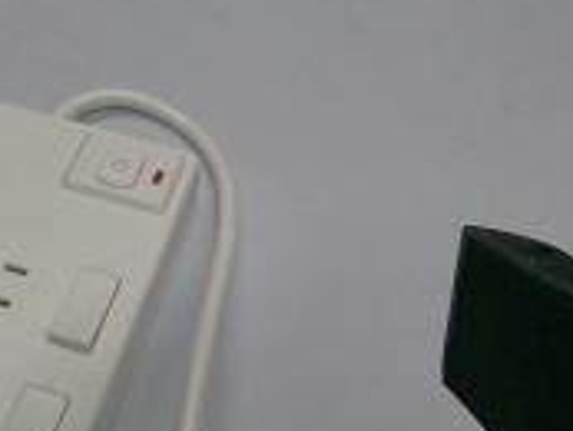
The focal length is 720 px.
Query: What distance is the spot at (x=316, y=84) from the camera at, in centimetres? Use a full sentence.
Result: The estimated depth of the spot at (x=316, y=84) from the camera is 33.5 centimetres.
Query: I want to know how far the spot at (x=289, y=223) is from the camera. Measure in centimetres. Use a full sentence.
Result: The distance between the lens and the spot at (x=289, y=223) is 28.2 centimetres.
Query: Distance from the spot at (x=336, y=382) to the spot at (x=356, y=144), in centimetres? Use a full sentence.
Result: As the crow flies, the spot at (x=356, y=144) to the spot at (x=336, y=382) is 11.3 centimetres.
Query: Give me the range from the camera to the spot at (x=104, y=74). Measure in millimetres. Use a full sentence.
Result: The range from the camera to the spot at (x=104, y=74) is 317 millimetres.
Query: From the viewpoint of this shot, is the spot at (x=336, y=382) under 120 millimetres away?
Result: no
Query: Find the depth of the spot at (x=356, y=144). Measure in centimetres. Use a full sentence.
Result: The range from the camera to the spot at (x=356, y=144) is 31.5 centimetres.
